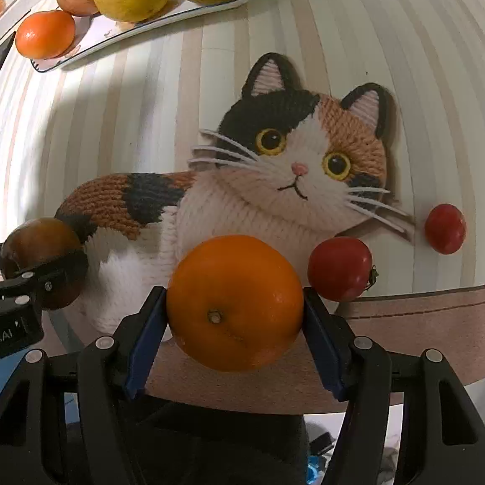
Operator: Quick one: is the orange located at (235, 300) under 3 centimetres wide?
Robot: No
Operator: Which is nearer to us in this shot, the orange located at (235, 300) or the plate?
Robot: The orange
